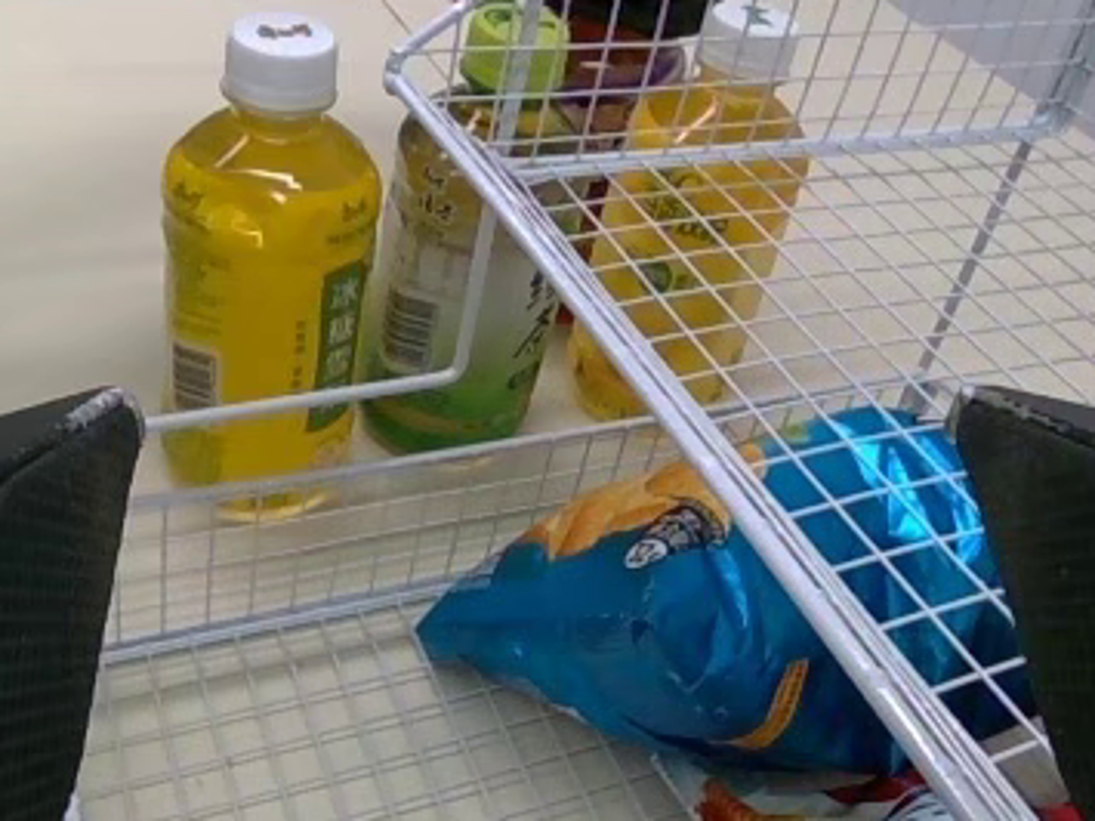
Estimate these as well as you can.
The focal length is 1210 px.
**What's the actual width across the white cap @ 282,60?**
30 mm or so.

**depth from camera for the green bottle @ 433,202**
385 mm, roughly.

